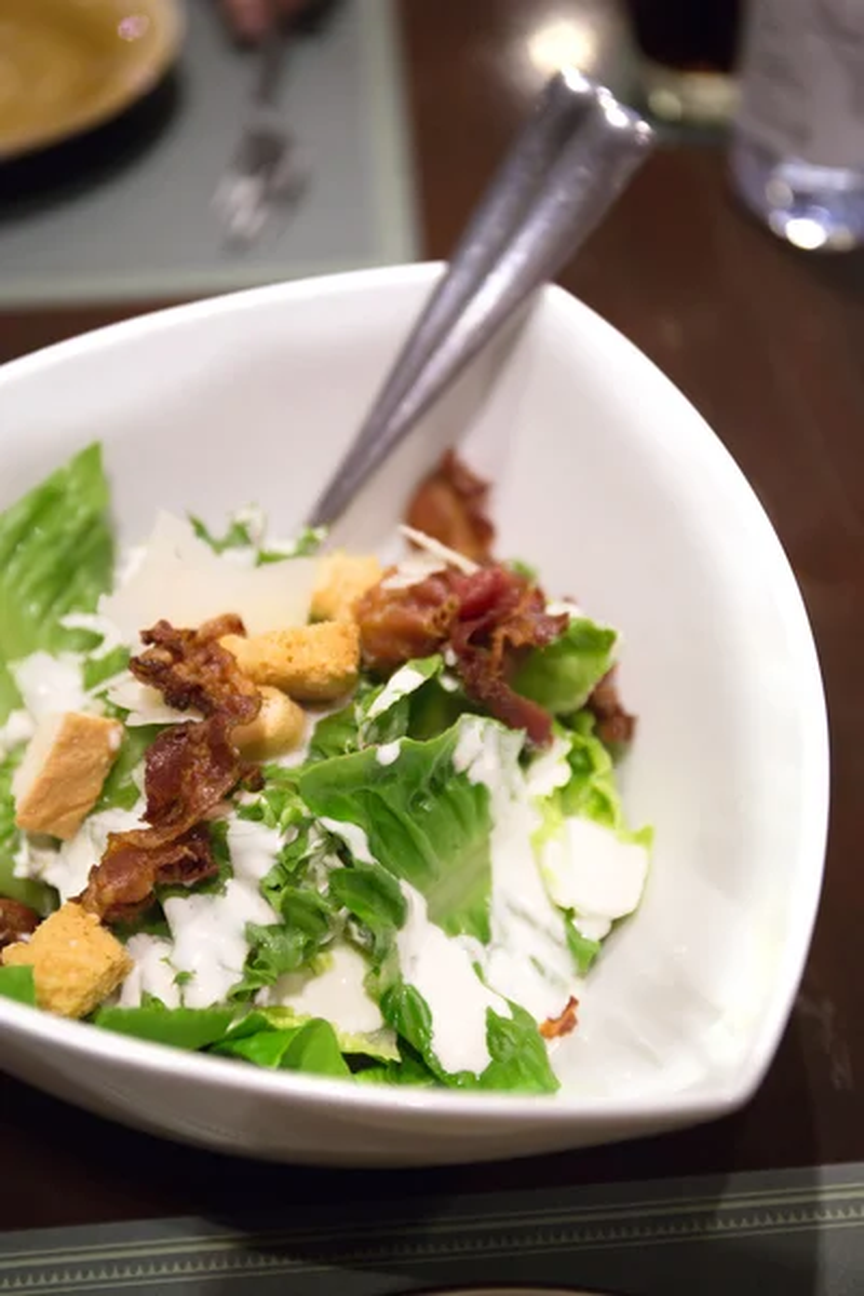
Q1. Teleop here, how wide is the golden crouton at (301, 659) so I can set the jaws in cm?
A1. 1.7 cm.

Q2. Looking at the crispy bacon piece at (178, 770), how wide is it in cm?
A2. 2.1 cm.

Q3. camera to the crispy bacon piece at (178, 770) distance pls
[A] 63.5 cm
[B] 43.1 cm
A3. [B] 43.1 cm

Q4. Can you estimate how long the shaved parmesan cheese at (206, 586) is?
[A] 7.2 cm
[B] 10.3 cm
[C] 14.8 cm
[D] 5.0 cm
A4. [D] 5.0 cm

